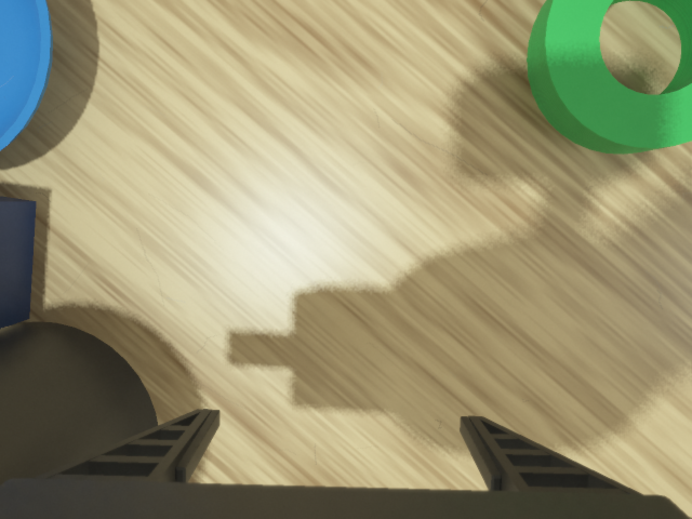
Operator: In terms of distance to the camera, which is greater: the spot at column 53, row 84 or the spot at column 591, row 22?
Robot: the spot at column 53, row 84
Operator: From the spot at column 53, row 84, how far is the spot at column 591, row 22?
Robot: about 6.8 in
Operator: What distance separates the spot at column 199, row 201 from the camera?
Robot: about 6.8 in
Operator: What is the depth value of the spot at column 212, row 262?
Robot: about 6.9 in
